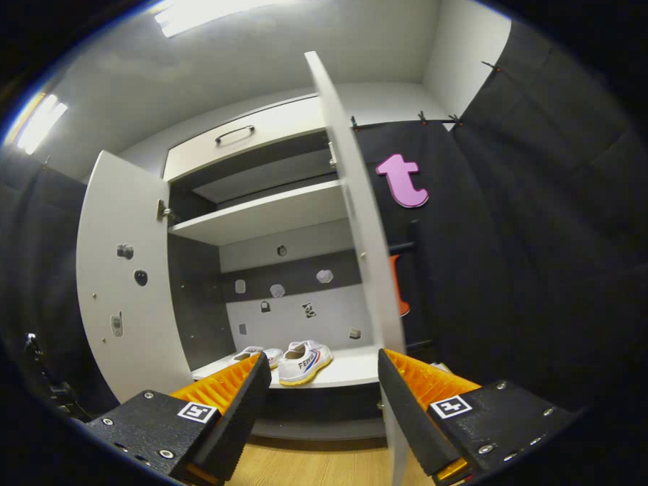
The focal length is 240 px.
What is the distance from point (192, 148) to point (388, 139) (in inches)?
34.05

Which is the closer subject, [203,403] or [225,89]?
[203,403]

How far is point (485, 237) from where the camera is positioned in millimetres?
755

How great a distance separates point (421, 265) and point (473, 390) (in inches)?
31.05

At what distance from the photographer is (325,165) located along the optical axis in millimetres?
699

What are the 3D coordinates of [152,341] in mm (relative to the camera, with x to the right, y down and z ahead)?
(-380, 247, 358)

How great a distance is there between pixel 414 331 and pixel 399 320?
71.9cm

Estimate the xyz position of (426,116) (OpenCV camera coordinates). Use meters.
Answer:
(0.614, -0.851, 1.067)

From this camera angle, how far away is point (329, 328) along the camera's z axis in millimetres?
655

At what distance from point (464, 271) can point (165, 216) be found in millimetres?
1019

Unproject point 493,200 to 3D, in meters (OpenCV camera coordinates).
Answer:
(0.728, -0.210, 0.769)

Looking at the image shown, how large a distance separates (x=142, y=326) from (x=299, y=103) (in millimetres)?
766

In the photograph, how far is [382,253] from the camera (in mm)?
160

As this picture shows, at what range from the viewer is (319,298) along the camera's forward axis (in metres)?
0.679

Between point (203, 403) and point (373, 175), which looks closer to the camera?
point (203, 403)

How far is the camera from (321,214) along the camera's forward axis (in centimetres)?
64.9

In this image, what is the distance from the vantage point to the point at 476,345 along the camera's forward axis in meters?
0.644

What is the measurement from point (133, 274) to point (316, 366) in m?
0.465

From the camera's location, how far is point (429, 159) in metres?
0.912

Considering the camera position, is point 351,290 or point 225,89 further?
point 225,89

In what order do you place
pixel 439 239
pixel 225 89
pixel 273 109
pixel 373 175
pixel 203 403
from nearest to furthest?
pixel 203 403, pixel 273 109, pixel 439 239, pixel 373 175, pixel 225 89

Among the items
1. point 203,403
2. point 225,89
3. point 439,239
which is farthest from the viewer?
point 225,89

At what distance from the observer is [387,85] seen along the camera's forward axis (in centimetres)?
163.7
